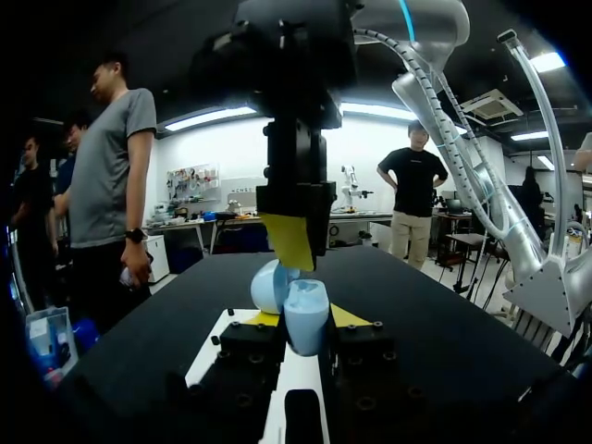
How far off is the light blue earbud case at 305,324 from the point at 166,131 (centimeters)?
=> 432.0 centimeters
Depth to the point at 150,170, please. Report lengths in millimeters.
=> 2617 millimeters
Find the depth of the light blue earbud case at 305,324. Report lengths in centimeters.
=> 9.0 centimeters
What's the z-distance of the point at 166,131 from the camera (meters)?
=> 2.683 meters
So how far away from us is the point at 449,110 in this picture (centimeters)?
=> 245.2 centimeters
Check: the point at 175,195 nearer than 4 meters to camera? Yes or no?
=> yes
